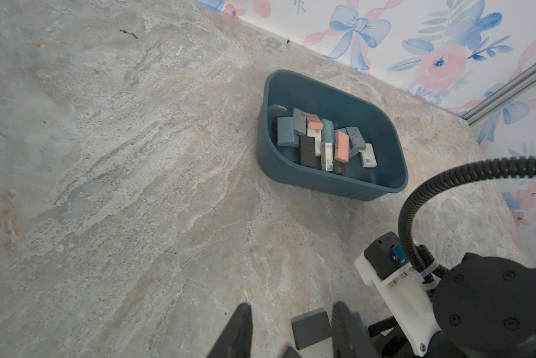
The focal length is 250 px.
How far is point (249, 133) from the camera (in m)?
0.370
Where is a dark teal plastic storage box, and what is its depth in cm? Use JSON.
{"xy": [292, 91], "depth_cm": 39.7}
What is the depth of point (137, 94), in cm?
31.9
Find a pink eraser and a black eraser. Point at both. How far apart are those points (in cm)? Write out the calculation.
Pink eraser: at (340, 137), depth ≈ 40.2 cm
Black eraser: at (311, 329), depth ≈ 27.5 cm
Difference across the image ≈ 22.5 cm
Depth difference = 40.2 − 27.5 = 12.7 cm
Distance = √(difference across the image² + depth difference²) = √(22.5² + 12.7²) = 25.8 cm
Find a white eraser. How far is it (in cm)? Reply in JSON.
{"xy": [367, 154], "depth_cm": 45.0}
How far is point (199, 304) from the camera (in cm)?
24.8
